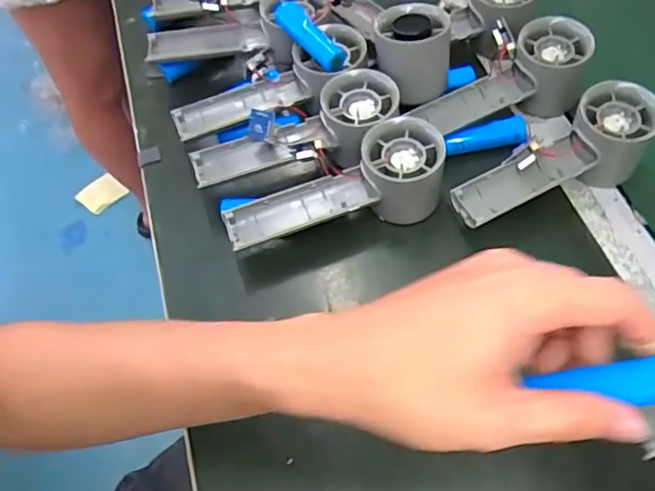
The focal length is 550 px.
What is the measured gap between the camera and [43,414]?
11.56 inches

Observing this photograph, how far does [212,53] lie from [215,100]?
0.06 m

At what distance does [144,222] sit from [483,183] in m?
1.13

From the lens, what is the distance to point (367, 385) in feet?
0.65

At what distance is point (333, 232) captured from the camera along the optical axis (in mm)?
421

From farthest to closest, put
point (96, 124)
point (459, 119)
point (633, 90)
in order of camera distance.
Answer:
point (96, 124) > point (459, 119) > point (633, 90)

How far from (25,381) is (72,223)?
1.20 metres

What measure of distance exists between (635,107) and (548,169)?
0.248ft

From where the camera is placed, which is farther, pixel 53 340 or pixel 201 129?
pixel 201 129

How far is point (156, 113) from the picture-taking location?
1.583 feet

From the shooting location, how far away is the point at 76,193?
142.7cm

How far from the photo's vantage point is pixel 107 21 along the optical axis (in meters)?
0.86

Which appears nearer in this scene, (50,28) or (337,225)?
(337,225)

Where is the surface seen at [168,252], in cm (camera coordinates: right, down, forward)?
(-11.5, 0.5, 42.6)

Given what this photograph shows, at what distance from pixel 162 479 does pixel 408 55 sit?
426 mm

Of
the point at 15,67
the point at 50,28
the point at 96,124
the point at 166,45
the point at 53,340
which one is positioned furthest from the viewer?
the point at 15,67

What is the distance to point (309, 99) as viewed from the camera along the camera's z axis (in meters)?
0.44

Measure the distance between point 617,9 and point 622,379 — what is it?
1228mm

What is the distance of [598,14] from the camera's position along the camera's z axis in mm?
1181

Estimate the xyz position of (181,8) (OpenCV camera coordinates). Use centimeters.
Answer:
(-12.4, -20.7, 50.4)

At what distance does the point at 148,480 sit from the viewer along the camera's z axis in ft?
1.74

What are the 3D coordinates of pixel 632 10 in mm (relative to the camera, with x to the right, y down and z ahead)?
(672, -518, 1149)

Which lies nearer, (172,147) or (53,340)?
(53,340)
